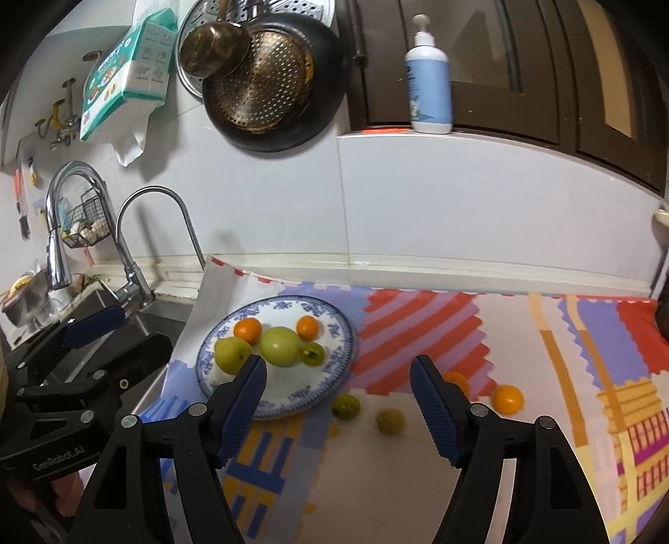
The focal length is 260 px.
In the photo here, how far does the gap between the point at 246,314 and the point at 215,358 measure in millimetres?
120

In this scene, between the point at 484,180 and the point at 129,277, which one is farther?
the point at 129,277

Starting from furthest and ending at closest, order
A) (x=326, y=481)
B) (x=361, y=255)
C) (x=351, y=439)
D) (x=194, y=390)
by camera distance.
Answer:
(x=361, y=255) > (x=194, y=390) > (x=351, y=439) > (x=326, y=481)

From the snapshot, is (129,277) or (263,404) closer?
(263,404)

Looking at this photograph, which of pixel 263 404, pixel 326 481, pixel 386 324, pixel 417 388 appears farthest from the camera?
pixel 386 324

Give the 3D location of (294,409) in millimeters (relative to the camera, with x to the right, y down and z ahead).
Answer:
(-46, 127, 245)

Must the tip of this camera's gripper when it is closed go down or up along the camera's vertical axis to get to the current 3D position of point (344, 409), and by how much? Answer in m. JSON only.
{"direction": "down", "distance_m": 0.083}

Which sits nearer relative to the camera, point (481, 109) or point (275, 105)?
point (275, 105)

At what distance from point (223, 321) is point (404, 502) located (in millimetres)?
353

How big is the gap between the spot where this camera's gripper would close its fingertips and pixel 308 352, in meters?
0.176

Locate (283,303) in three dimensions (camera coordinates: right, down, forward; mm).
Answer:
(-89, 24, 410)

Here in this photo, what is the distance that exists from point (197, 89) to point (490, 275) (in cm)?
57.9

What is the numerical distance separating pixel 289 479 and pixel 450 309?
31.6 centimetres

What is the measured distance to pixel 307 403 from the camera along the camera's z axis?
251 millimetres

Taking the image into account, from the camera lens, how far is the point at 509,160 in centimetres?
26.5

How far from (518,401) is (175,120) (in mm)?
662

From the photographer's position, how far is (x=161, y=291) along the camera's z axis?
1.711 ft

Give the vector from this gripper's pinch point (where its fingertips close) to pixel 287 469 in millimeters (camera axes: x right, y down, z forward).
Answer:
(-50, 138, 71)

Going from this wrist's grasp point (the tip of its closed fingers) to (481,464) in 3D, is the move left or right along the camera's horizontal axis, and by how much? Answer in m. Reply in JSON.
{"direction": "right", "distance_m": 0.037}

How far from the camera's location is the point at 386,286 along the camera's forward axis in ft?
1.363

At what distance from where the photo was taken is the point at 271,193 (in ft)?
1.266

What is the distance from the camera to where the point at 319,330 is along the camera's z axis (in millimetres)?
357

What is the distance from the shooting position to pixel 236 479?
0.188 m

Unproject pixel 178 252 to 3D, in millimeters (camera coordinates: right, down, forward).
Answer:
(-375, -83, 518)

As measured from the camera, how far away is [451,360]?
292mm

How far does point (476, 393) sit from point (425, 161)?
11.78 inches

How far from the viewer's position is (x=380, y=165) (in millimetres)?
324
